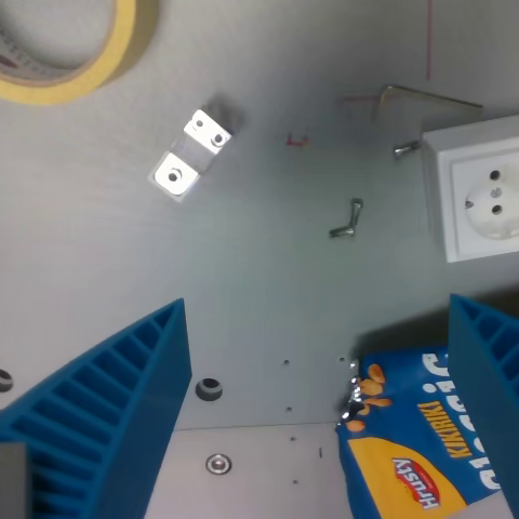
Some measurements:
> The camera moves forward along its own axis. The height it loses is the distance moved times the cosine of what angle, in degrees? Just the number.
23
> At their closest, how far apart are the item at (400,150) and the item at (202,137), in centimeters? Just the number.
9
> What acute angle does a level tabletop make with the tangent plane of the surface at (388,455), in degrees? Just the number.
3
